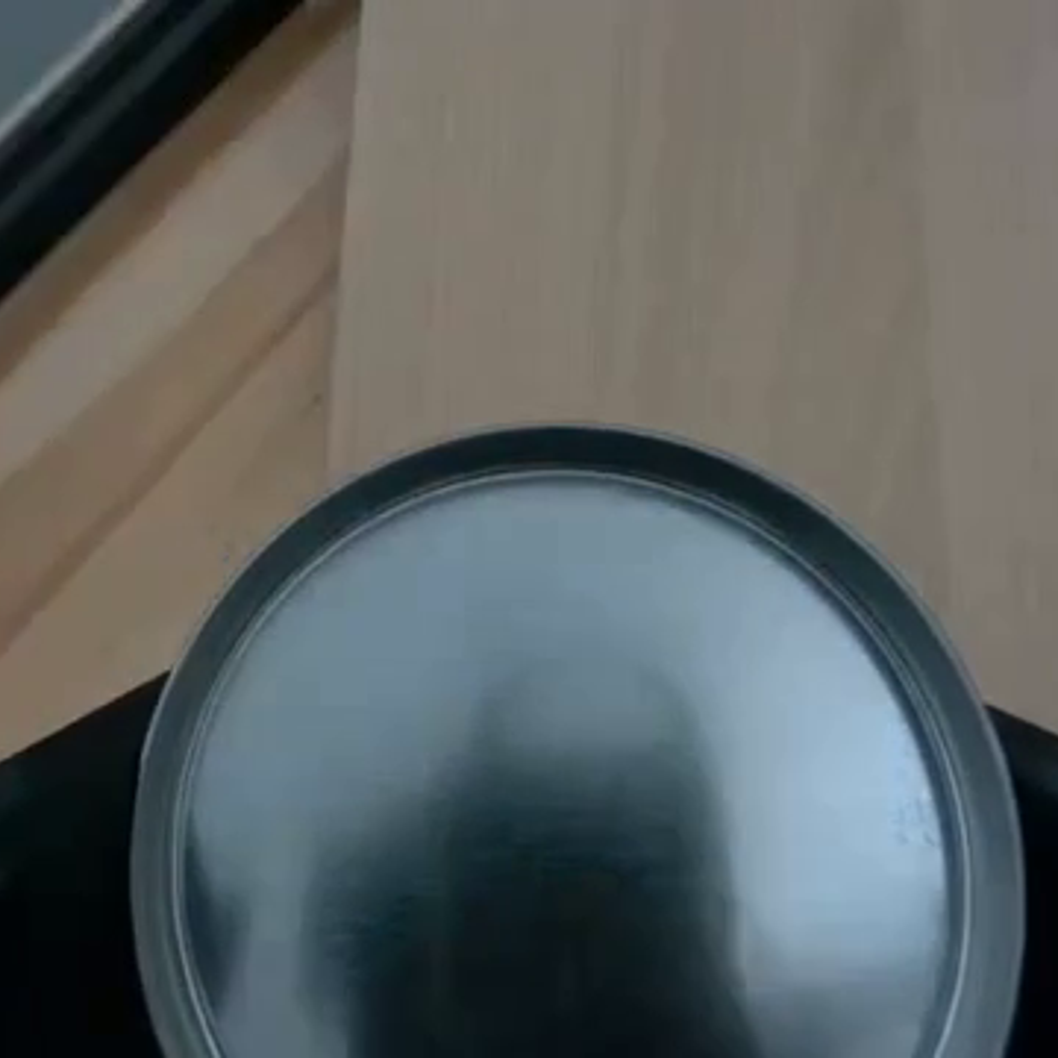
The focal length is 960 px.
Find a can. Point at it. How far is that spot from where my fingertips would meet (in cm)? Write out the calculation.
Where the fingertips would meet: pixel (559, 704), depth ≈ 11.0 cm
Can: pixel (571, 747), depth ≈ 8.2 cm
Ahead = object depth - fingertip depth = 8.2 - 11.0 = -2.8 cm
Right of the fingertips ≈ -0.1 cm
Down from the fingertips ≈ -0.1 cm
Total distance = √(ahead² + right² + down²) = √((-2.8)² + (-0.1)² + (-0.1)²) = 2.8 cm
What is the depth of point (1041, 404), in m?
0.194
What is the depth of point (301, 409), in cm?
24.4
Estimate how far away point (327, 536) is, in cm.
8.5
